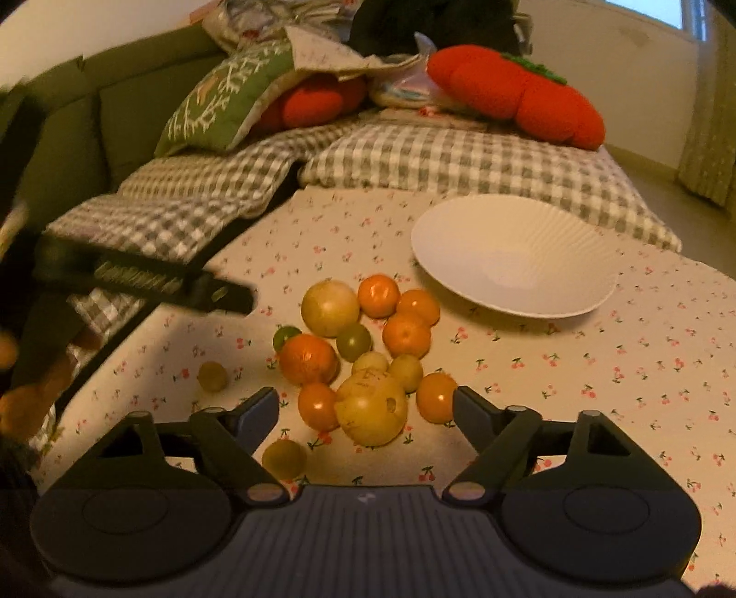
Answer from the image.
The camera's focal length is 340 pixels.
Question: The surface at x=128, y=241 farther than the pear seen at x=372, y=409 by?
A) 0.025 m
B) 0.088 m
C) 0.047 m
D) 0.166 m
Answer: D

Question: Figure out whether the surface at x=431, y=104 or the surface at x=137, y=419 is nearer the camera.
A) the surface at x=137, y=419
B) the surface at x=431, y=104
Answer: A

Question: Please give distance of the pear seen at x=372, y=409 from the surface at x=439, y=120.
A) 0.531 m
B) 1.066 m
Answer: A

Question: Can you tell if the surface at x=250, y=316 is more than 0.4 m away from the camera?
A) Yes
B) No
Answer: B

